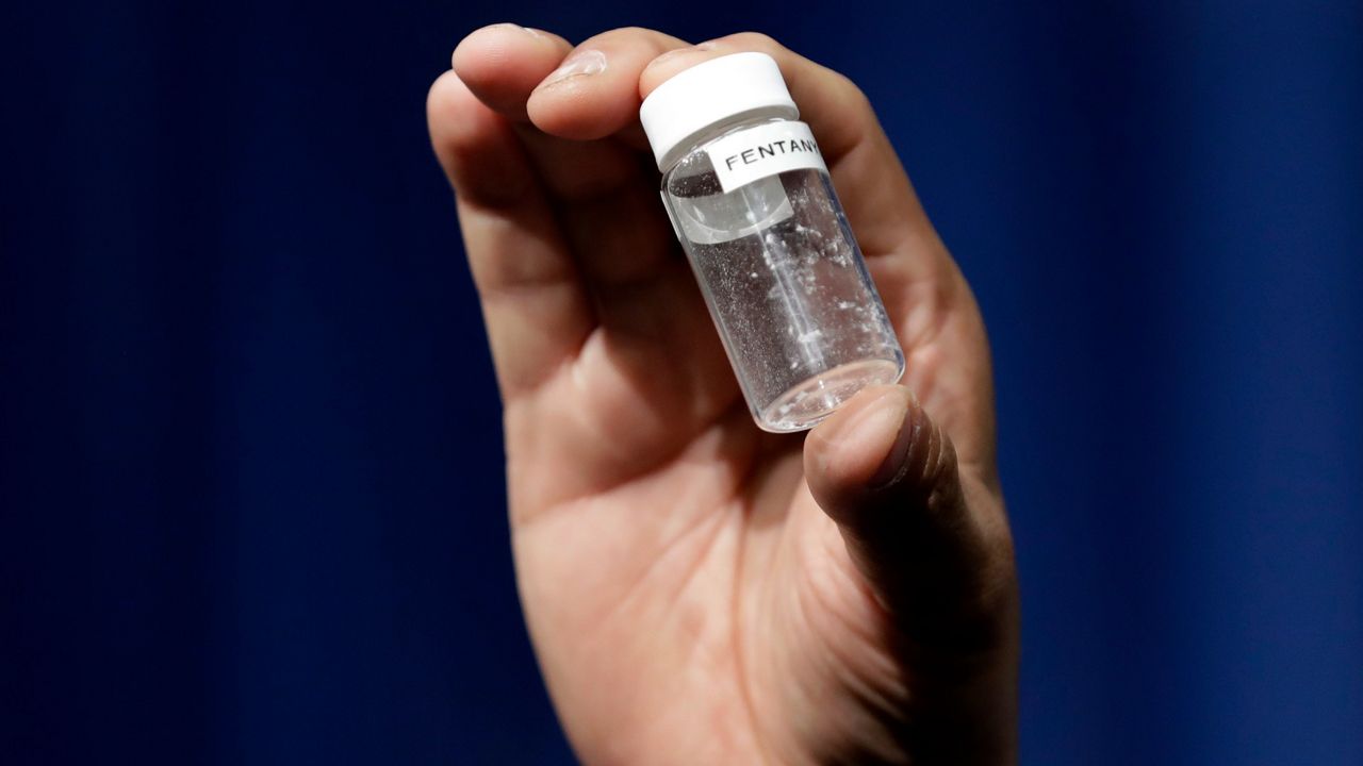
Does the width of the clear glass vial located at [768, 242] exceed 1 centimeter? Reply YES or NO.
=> YES.
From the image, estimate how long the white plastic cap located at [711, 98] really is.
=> I make the white plastic cap located at [711, 98] about 2 centimeters.
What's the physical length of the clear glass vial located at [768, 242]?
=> It comes to about 6 centimeters.
